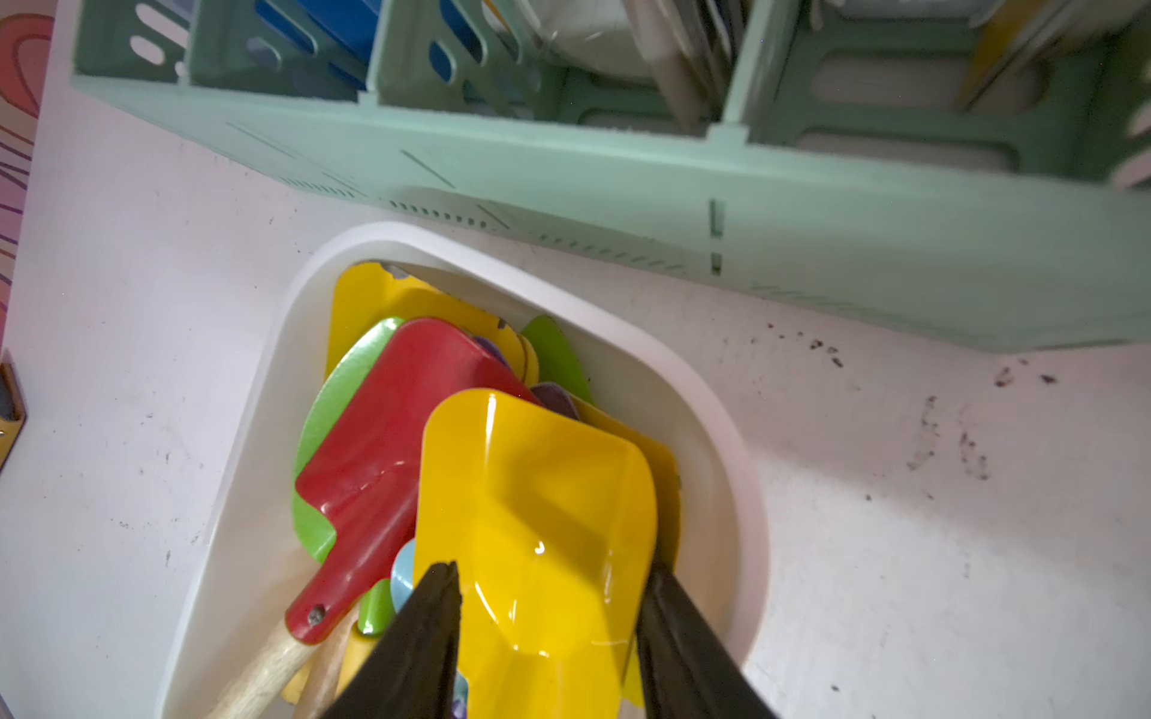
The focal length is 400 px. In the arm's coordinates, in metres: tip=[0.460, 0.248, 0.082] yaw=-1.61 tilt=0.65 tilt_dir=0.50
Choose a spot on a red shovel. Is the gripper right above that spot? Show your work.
Red shovel: pixel (357, 480)
Where the gripper would land: (620, 511)
Error right in the picture ≈ -0.088 m
Error up in the picture ≈ 0.013 m
Picture right, in the arm's axes = (cos(yaw), sin(yaw)) = (cos(-1.61), sin(-1.61)) = (-0.039, -0.999)
Picture up, in the arm's axes = (-sin(yaw), cos(yaw)) = (0.999, -0.039)
Move = error right * picture right + error up * picture up = -0.088 * (-0.039, -0.999) + 0.013 * (0.999, -0.039) = (0.016, 0.087) m
Target = tip + move = (0.460, 0.248) + (0.016, 0.087) = (0.476, 0.335) m
Length of the move = sqrt(0.016^2 + 0.087^2) = 0.088 m
Lined up (within 0.02 m)? 0.088 >= 0.02, so no
